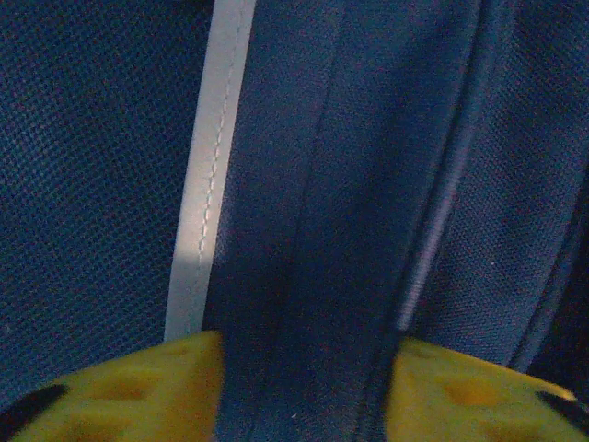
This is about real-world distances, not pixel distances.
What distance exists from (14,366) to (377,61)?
0.12 m

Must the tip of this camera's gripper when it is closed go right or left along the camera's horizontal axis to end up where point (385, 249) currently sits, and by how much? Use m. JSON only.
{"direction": "right", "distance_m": 0.022}

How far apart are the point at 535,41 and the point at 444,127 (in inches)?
1.63

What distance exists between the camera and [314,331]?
3.83 inches

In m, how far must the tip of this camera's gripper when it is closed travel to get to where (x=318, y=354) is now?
0.006

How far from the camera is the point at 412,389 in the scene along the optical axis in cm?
6.8

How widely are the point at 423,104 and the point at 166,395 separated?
0.279 feet

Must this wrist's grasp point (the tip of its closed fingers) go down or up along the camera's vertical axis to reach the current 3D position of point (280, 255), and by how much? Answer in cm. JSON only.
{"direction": "up", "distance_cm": 2.5}

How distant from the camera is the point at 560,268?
0.10 m

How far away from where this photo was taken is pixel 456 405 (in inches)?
2.32

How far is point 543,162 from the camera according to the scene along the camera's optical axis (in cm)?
10.1

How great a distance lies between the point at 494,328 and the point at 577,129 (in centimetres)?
6.1

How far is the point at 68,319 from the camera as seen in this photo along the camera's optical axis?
93 mm

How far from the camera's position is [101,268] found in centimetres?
9.3

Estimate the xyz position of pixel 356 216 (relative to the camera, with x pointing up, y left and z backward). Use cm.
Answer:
(0.1, -1.6, -9.5)

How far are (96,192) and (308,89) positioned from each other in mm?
61

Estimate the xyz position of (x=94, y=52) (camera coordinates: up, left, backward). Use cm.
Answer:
(4.2, 5.0, -8.8)

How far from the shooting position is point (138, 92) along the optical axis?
0.292 feet

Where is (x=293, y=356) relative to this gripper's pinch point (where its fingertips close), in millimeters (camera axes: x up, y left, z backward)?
(-4, 2, -6)

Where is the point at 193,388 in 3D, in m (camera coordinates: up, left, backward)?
(-0.034, 0.021, -0.073)

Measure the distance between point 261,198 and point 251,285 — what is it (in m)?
0.02

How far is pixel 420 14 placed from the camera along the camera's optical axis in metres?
0.09
